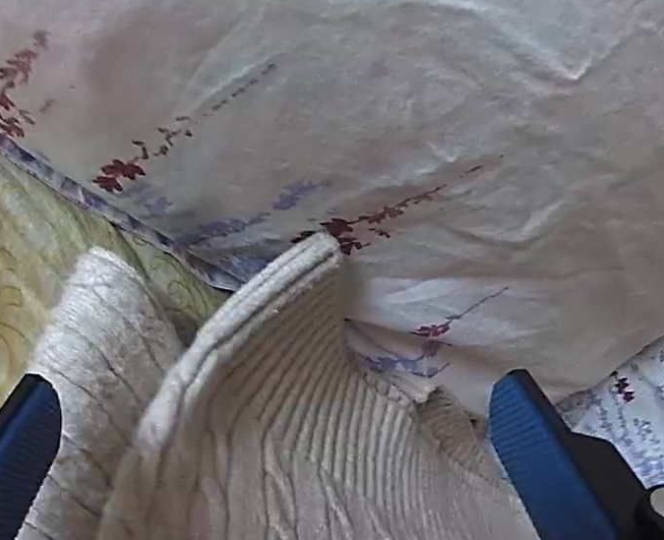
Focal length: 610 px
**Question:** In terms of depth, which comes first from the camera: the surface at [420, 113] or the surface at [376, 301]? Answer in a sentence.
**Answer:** Measured from the camera, the closer of the surface at [420, 113] and the surface at [376, 301] is the surface at [420, 113].

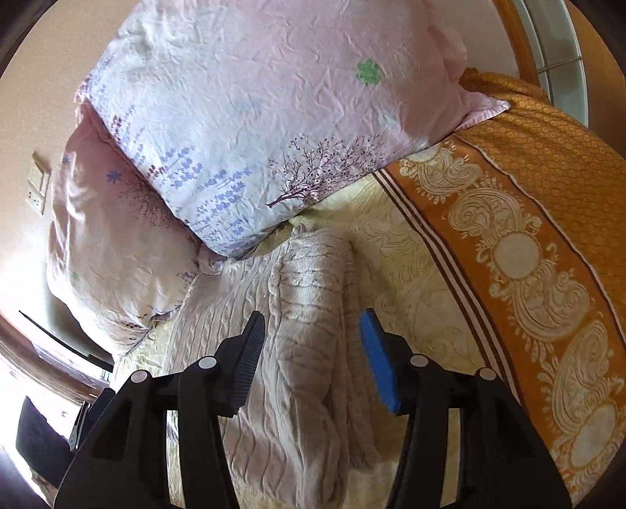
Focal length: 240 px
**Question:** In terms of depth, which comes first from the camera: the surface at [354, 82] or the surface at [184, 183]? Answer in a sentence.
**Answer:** Measured from the camera, the closer of the surface at [354, 82] and the surface at [184, 183] is the surface at [354, 82].

